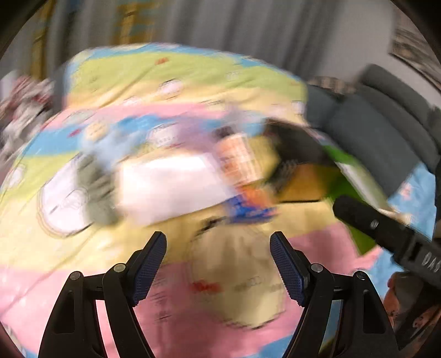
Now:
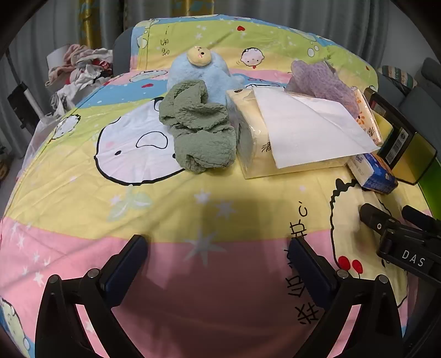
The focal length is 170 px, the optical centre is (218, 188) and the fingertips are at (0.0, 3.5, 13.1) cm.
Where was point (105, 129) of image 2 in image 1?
[44, 186]
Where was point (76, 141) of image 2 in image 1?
[25, 196]
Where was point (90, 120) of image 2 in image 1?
[33, 172]
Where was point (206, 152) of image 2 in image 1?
[100, 216]
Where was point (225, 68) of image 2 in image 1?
[118, 136]
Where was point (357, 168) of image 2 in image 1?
[229, 207]
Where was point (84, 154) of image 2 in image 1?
[33, 209]
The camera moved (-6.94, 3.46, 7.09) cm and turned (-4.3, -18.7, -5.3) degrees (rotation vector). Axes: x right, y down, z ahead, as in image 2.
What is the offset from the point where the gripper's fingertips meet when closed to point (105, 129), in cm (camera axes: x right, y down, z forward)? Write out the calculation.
Match in image 1: (44, 186)
Lens distortion: too large to triangulate
Estimated depth ≈ 17.2 cm
Right of the camera ≈ -14.5 cm
Down from the camera ≈ -7.5 cm
From the fingertips = (right, down, depth) − fingertips = (-14.5, -7.5, 17.2) − (0.0, 3.5, 13.1) = (-14.5, -11.0, 4.1) cm
Between the fingers? no
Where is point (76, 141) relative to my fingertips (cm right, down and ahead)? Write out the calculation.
Match in image 1: (25, 196)
Lens distortion: too large to triangulate
Estimated depth ≈ 16.3 cm
Right of the camera ≈ -19.3 cm
Down from the camera ≈ -6.2 cm
From the fingertips = (right, down, depth) − fingertips = (-19.3, -6.2, 16.3) − (0.0, 3.5, 13.1) = (-19.3, -9.7, 3.2) cm
Between the fingers? no
